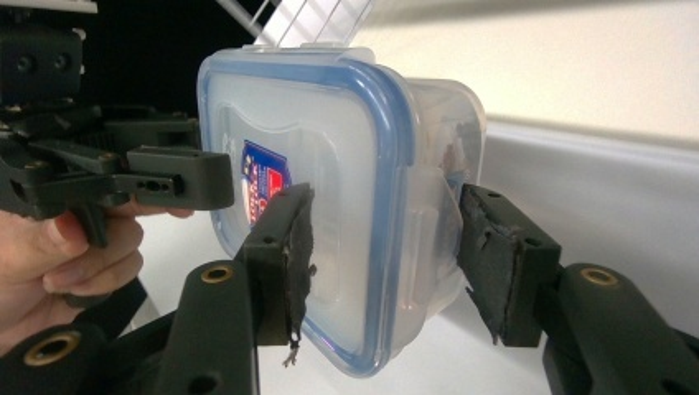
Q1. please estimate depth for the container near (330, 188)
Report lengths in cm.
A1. about 10 centimetres

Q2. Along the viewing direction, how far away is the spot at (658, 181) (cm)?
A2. about 16 centimetres

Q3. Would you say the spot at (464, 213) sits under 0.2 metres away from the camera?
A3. yes

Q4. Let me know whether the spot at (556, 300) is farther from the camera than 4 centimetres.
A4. yes

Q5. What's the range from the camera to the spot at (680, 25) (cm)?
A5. about 17 centimetres

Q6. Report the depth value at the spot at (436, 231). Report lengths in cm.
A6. about 9 centimetres

